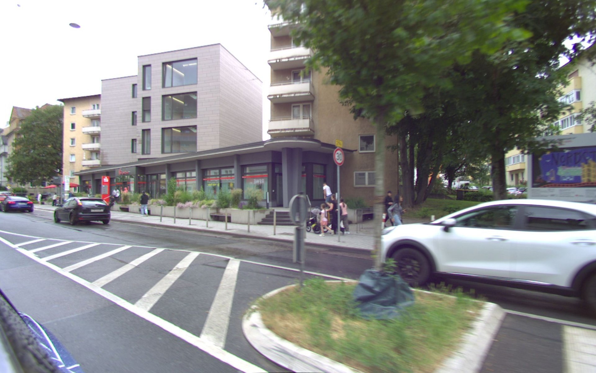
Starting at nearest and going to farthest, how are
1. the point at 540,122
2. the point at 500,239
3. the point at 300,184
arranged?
the point at 500,239 → the point at 540,122 → the point at 300,184

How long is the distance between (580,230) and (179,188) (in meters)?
22.2

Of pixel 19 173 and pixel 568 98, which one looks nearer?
pixel 568 98

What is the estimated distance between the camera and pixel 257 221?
16341 mm

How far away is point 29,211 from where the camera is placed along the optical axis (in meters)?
27.6

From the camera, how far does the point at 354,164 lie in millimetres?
23609

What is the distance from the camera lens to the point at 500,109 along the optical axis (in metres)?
9.24

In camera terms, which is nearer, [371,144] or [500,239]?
[500,239]

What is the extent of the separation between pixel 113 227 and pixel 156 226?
207cm

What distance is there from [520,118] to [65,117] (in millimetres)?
67057

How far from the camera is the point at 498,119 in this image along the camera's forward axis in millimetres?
8821

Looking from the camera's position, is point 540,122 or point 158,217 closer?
point 540,122

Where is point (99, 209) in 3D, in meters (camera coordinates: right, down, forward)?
(-9.93, 1.20, 15.89)

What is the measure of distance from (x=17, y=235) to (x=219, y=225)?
26.2ft

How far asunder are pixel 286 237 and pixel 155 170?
2448 cm

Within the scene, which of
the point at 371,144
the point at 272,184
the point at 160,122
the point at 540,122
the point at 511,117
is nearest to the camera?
the point at 540,122

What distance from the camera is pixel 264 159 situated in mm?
21604

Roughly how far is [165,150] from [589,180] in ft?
114

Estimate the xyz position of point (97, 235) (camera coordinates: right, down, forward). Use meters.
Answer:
(-7.63, 1.89, 12.07)

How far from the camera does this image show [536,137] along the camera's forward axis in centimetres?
924

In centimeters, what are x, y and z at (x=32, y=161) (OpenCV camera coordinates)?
(-4540, -399, 5392)

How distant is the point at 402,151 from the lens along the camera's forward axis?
785 inches

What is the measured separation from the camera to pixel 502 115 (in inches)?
357
